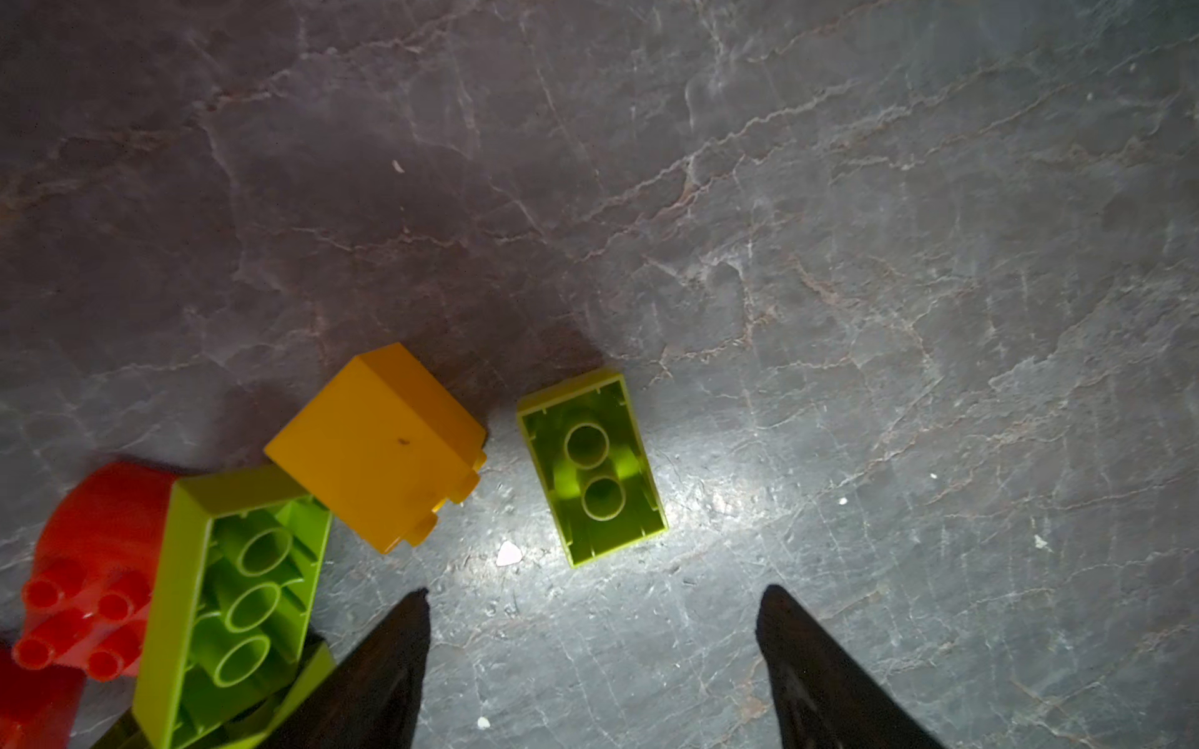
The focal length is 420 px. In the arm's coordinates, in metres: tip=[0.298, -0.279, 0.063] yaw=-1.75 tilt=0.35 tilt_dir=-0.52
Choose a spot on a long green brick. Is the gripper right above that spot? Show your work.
Long green brick: pixel (239, 596)
Going straight down, the gripper lands at: (577, 535)
Gap right in the image: about -0.091 m
Gap up in the image: about -0.007 m
Image right, in the arm's axes = (cos(yaw), sin(yaw)) = (cos(-1.75), sin(-1.75)) = (-0.178, -0.984)
Image up, in the arm's axes = (-sin(yaw), cos(yaw)) = (0.984, -0.178)
Move = gap right * image right + gap up * image up = -0.091 * (-0.178, -0.984) + (-0.007) * (0.984, -0.178) = (0.009, 0.091) m
Target = tip + move = (0.298, -0.279) + (0.009, 0.091) = (0.307, -0.188) m
Length of the move = sqrt(0.009^2 + 0.091^2) = 0.091 m
Lined up (within 0.02 m)? 0.091 >= 0.02, so no
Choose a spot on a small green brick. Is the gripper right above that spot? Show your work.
Small green brick: pixel (591, 467)
Going straight down, the gripper lands at: (577, 535)
Gap right in the image: about 0.003 m
Gap up in the image: about 0.021 m
Image right, in the arm's axes = (cos(yaw), sin(yaw)) = (cos(-1.75), sin(-1.75)) = (-0.178, -0.984)
Image up, in the arm's axes = (-sin(yaw), cos(yaw)) = (0.984, -0.178)
Move = gap right * image right + gap up * image up = 0.003 * (-0.178, -0.984) + 0.021 * (0.984, -0.178) = (0.020, -0.007) m
Target = tip + move = (0.298, -0.279) + (0.020, -0.007) = (0.318, -0.286) m
Length of the move = sqrt(0.020^2 + (-0.007)^2) = 0.021 m
Lined up (within 0.02 m)? 0.021 >= 0.02, so no
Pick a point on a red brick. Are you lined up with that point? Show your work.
Red brick: pixel (97, 552)
Going straight down, the gripper lands at: (577, 535)
Gap right in the image: about -0.131 m
Gap up in the image: about 0.004 m
Image right, in the arm's axes = (cos(yaw), sin(yaw)) = (cos(-1.75), sin(-1.75)) = (-0.178, -0.984)
Image up, in the arm's axes = (-sin(yaw), cos(yaw)) = (0.984, -0.178)
Move = gap right * image right + gap up * image up = -0.131 * (-0.178, -0.984) + 0.004 * (0.984, -0.178) = (0.027, 0.128) m
Target = tip + move = (0.298, -0.279) + (0.027, 0.128) = (0.325, -0.151) m
Length of the move = sqrt(0.027^2 + 0.128^2) = 0.131 m
Lined up (within 0.02 m)? 0.131 >= 0.02, so no
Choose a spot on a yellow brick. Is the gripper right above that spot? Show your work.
Yellow brick: pixel (376, 448)
Going straight down, the gripper lands at: (577, 535)
Gap right in the image: about -0.051 m
Gap up in the image: about 0.031 m
Image right, in the arm's axes = (cos(yaw), sin(yaw)) = (cos(-1.75), sin(-1.75)) = (-0.178, -0.984)
Image up, in the arm's axes = (-sin(yaw), cos(yaw)) = (0.984, -0.178)
Move = gap right * image right + gap up * image up = -0.051 * (-0.178, -0.984) + 0.031 * (0.984, -0.178) = (0.040, 0.045) m
Target = tip + move = (0.298, -0.279) + (0.040, 0.045) = (0.338, -0.234) m
Length of the move = sqrt(0.040^2 + 0.045^2) = 0.060 m
Lined up (within 0.02 m)? 0.060 >= 0.02, so no
